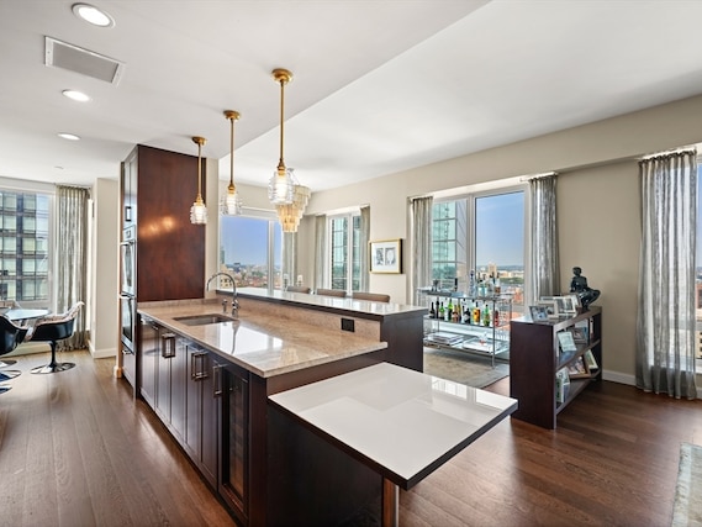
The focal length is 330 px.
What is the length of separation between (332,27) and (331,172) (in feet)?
13.7

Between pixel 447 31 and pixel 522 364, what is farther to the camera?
pixel 522 364

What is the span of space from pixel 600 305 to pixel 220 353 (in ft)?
14.0

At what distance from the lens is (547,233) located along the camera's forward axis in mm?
4204

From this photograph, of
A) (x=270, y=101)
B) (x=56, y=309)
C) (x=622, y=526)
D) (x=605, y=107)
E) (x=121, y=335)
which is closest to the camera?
(x=622, y=526)

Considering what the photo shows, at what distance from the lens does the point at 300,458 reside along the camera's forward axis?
1582 mm

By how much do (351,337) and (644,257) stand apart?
11.6 feet

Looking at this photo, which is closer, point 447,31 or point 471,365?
point 447,31

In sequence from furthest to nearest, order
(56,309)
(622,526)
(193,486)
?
(56,309) → (193,486) → (622,526)

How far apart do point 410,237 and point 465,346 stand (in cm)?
202

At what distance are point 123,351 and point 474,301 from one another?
460cm

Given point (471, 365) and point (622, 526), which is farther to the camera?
point (471, 365)

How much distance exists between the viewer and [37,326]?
434 cm

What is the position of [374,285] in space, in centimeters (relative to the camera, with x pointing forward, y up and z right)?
(635, -43, 46)

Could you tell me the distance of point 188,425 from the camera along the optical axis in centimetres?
231

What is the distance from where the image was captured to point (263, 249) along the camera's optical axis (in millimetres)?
7392

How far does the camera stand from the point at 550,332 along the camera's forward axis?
284 centimetres

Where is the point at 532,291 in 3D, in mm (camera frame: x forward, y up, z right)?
(4385, -380, 2423)

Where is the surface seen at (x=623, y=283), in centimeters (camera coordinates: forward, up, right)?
(376, -23, 314)

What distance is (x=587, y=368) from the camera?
370cm

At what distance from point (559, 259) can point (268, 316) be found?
364cm

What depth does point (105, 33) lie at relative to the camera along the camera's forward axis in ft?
6.00

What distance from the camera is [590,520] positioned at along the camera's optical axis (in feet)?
5.80
